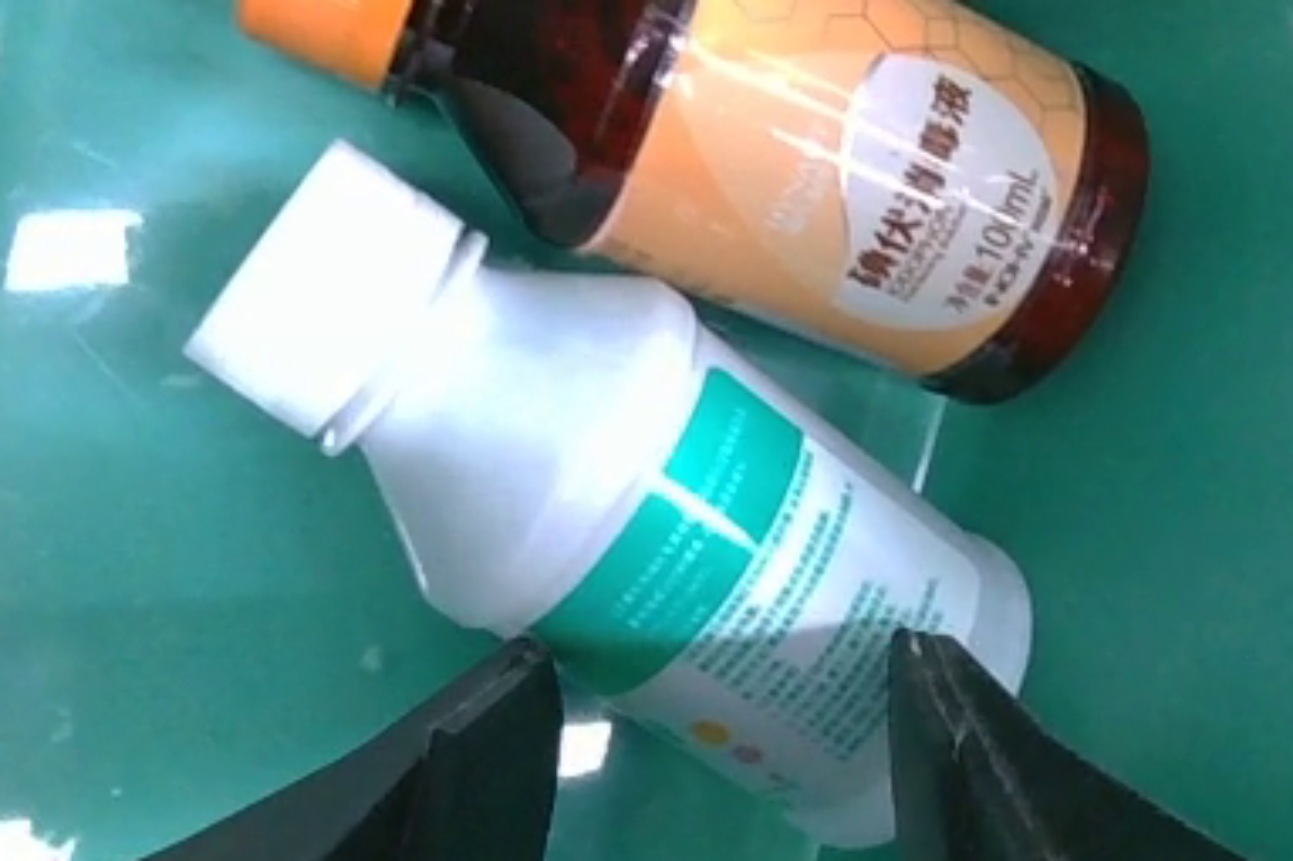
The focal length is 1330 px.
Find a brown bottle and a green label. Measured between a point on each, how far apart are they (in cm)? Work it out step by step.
Brown bottle: pixel (717, 99), depth ≈ 13.5 cm
Green label: pixel (663, 579), depth ≈ 13.8 cm
Gap in the image plane ≈ 4.9 cm
Depth gap = 13.8 − 13.5 = 0.3 cm
Distance = √(gap in the image plane² + depth gap²) = √(4.9² + 0.3²) = 4.9 cm
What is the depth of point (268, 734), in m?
0.170
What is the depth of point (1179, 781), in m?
0.143
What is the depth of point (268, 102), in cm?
15.8
